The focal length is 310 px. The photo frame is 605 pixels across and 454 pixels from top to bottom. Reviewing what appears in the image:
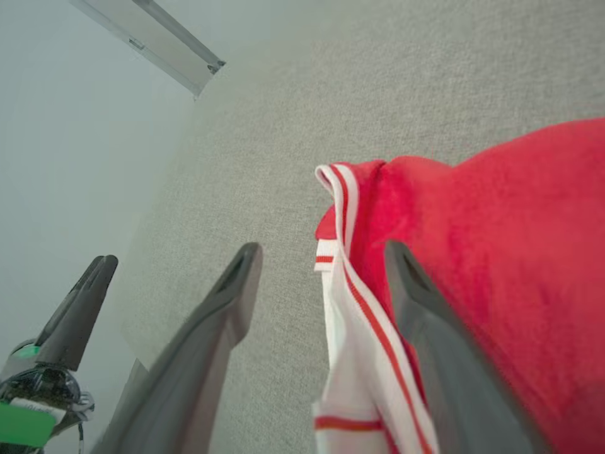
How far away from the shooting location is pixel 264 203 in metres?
0.268

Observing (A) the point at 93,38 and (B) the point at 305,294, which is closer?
(B) the point at 305,294

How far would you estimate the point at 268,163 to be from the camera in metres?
0.291

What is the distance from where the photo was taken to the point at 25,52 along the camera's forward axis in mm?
727

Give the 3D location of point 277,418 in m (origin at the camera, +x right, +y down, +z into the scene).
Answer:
(-0.015, 0.116, 0.188)

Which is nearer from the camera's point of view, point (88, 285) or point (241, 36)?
point (88, 285)

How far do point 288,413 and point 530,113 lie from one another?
21.0 cm

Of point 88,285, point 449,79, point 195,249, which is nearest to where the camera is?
point 449,79

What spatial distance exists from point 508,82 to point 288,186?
16.0cm

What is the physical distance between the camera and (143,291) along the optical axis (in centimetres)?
37.0

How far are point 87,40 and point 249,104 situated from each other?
750 millimetres

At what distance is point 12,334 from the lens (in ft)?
2.250

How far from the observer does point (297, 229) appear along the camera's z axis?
22.8cm

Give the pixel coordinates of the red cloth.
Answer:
[537, 252]

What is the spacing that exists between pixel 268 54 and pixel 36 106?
0.698 m

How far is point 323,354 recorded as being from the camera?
177 mm

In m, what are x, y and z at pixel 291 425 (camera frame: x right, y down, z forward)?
(-0.006, 0.116, 0.180)

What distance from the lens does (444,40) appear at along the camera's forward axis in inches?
8.37
